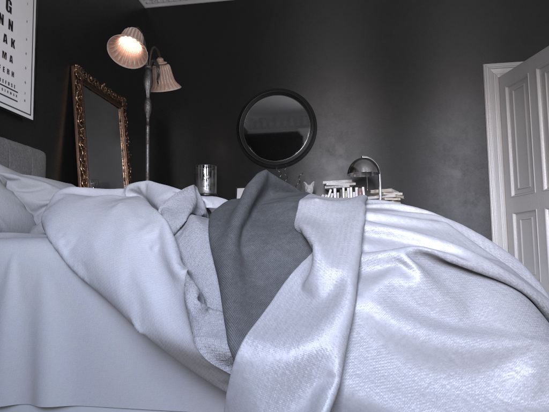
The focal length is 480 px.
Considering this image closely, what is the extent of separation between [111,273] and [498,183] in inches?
184

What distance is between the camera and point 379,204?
165 cm

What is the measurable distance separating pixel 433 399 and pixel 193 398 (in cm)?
73

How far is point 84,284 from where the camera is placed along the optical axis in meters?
1.53

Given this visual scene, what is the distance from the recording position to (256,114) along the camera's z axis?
5457mm

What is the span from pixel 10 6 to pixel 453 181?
432 centimetres

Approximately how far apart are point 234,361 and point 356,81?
15.6ft

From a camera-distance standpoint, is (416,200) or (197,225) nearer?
(197,225)

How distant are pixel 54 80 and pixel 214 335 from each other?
3.49m

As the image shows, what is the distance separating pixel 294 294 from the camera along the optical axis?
4.01 feet

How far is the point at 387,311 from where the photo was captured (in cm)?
114

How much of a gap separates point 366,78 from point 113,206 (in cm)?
428

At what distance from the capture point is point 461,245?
1359 millimetres

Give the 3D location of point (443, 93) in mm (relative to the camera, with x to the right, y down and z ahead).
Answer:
(1853, -1341, 5208)

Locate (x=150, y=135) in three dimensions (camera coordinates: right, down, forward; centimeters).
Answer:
(-148, -95, 566)

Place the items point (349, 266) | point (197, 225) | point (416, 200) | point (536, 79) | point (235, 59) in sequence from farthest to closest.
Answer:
point (235, 59) > point (416, 200) > point (536, 79) > point (197, 225) > point (349, 266)

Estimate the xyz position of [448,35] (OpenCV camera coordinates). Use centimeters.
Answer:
(192, -199, 525)

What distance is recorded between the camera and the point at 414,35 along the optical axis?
5.30m

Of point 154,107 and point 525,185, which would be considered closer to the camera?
point 525,185

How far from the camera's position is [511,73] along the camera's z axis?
194 inches

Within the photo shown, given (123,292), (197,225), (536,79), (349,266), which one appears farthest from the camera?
(536,79)

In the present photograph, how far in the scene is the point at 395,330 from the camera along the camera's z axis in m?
1.12

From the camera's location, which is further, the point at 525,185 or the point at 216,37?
the point at 216,37
